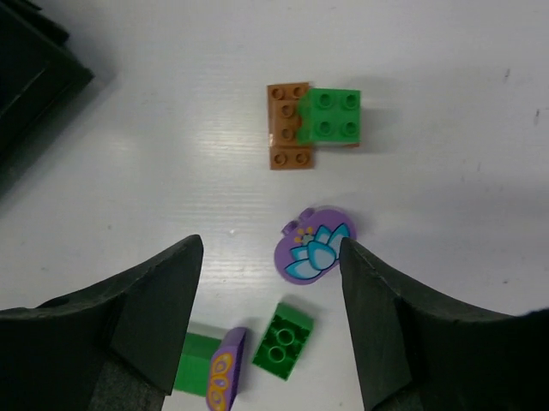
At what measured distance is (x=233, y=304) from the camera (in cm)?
28.0

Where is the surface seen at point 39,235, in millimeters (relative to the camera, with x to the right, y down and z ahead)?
(-216, 28, 298)

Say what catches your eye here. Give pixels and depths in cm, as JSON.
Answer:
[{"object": "purple brick", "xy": [315, 254], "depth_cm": 23.5}]

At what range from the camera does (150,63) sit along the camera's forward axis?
10.61 inches

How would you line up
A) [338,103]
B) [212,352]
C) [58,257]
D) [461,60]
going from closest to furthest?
[338,103] → [461,60] → [212,352] → [58,257]

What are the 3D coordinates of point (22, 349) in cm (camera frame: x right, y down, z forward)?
(-3.9, 2.2, 5.0)

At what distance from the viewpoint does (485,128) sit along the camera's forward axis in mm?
242

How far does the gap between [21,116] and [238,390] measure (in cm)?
27.9

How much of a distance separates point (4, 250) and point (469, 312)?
375 mm

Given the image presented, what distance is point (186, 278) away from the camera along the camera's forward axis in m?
0.129

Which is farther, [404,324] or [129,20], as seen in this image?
[129,20]

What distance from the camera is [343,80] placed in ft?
0.825

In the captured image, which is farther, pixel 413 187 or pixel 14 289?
pixel 14 289

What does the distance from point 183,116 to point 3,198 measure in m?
0.186

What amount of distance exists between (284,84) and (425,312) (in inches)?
8.45

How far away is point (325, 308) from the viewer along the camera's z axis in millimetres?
270

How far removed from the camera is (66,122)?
0.932 ft

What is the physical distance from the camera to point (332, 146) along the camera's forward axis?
0.255m
